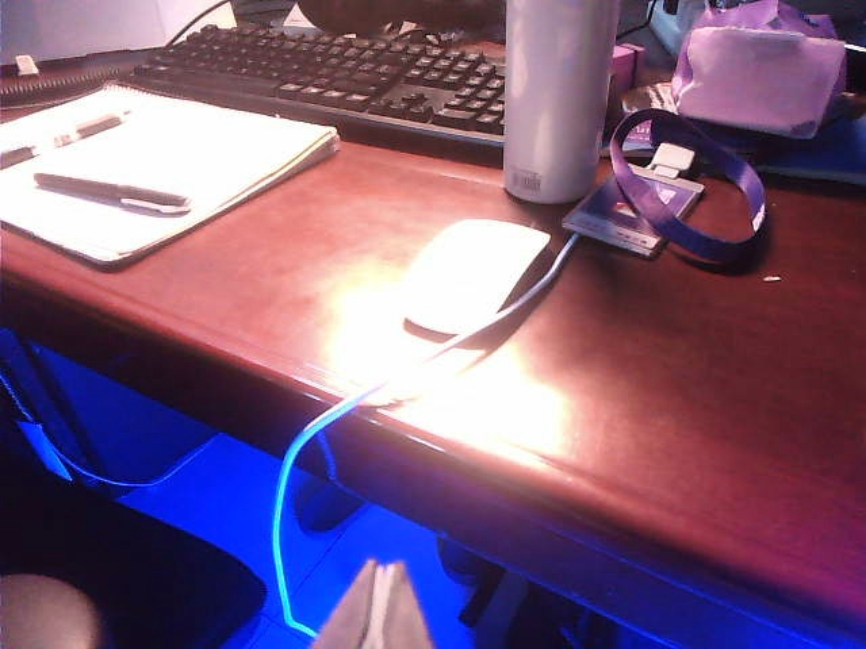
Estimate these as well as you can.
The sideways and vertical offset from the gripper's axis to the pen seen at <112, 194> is 9in to the left and 2in down.
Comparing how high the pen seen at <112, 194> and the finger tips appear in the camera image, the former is higher.
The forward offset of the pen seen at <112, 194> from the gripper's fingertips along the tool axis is 14in.
